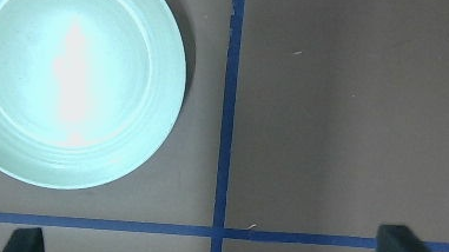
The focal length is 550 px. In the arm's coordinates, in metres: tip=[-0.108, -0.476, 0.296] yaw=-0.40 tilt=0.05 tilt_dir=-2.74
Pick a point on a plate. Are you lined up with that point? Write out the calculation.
Plate: pixel (61, 67)
Where the gripper would land: (203, 65)
Offset right in the picture ≈ -0.114 m
Offset up in the picture ≈ 0.001 m
Picture right, in the arm's axes = (cos(yaw), sin(yaw)) = (cos(-0.40), sin(-0.40)) = (0.921, -0.389)
Picture up, in the arm's axes = (-sin(yaw), cos(yaw)) = (0.389, 0.921)
Move = offset right * picture right + offset up * picture up = -0.114 * (0.921, -0.389) + 0.001 * (0.389, 0.921) = (-0.105, 0.045) m
New position = tip + move = (-0.108, -0.476) + (-0.105, 0.045) = (-0.213, -0.431) m
Distance to move = sqrt((-0.105)^2 + 0.045^2) = 0.114 m
Lined up (within 0.02 m)? 0.114 >= 0.02, so no
